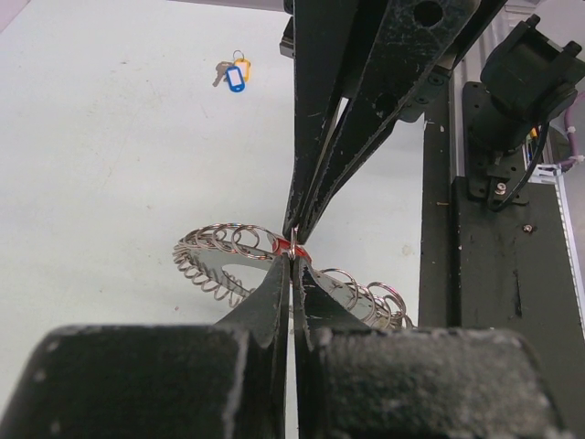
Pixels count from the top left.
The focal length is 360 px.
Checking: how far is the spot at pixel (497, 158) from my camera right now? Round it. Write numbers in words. Forty-four centimetres
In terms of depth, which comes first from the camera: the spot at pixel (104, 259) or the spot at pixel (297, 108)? The spot at pixel (297, 108)
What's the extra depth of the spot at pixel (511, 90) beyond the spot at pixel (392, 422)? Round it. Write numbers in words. Thirty-three centimetres
